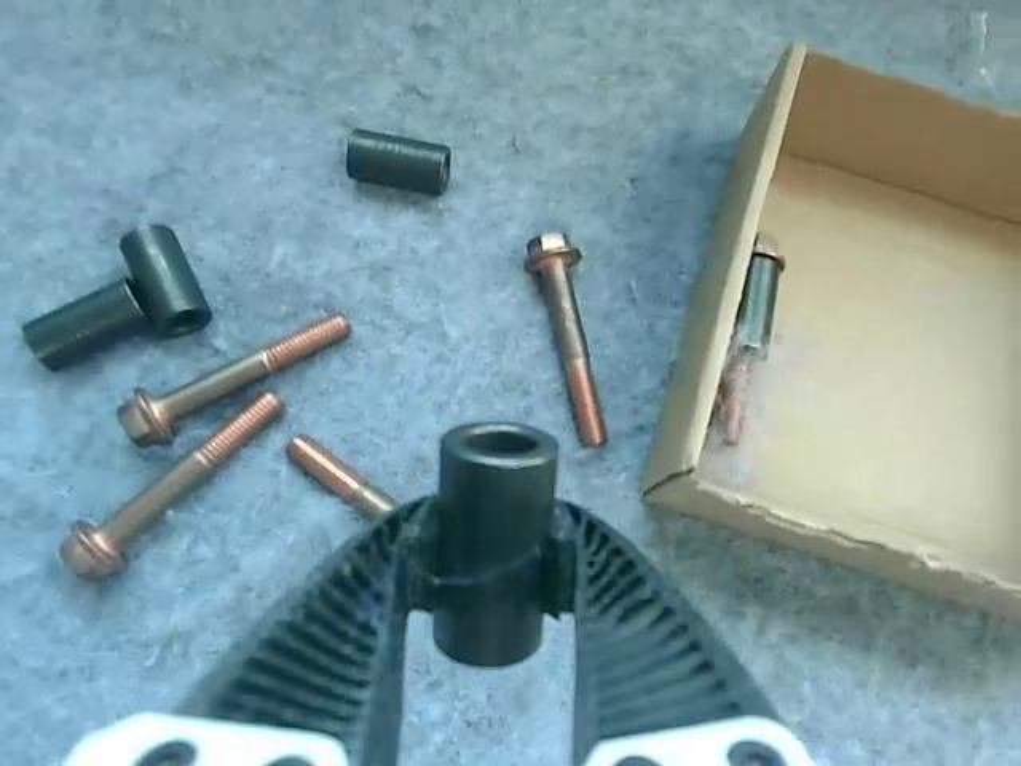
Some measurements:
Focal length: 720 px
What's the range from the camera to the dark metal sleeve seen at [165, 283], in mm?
232 millimeters.
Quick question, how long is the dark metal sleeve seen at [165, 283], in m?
0.036 meters.
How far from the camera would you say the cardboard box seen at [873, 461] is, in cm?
24.7 centimeters.
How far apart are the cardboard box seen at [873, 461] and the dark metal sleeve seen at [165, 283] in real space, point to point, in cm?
24.2 centimeters.
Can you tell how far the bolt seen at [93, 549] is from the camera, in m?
0.208 meters.
